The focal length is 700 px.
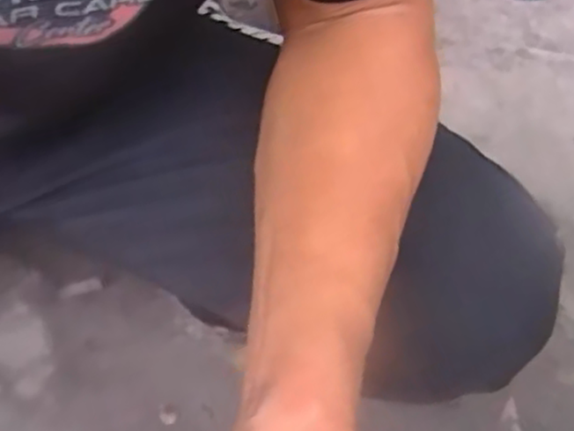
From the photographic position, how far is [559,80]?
0.832 metres

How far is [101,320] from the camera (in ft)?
2.285

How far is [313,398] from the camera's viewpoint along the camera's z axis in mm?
231

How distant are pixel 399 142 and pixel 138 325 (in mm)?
460

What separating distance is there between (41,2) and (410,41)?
168 mm

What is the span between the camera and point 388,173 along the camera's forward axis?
0.300 metres

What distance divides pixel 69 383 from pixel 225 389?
13.2 centimetres

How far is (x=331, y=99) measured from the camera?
1.026 ft

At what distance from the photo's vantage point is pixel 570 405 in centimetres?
61.7

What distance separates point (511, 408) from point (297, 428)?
0.458 meters

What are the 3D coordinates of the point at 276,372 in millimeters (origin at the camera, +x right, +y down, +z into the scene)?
(-2, 52, 243)

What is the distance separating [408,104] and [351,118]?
1.35 inches

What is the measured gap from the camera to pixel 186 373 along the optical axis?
2.223 ft

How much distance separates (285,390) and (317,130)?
0.122 meters

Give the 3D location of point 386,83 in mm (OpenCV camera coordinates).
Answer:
(47, -62, 319)

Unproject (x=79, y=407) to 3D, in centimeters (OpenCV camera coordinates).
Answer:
(-17.0, 15.9, 63.7)

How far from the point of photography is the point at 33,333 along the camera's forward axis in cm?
66.8

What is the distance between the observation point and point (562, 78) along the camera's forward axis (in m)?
0.832
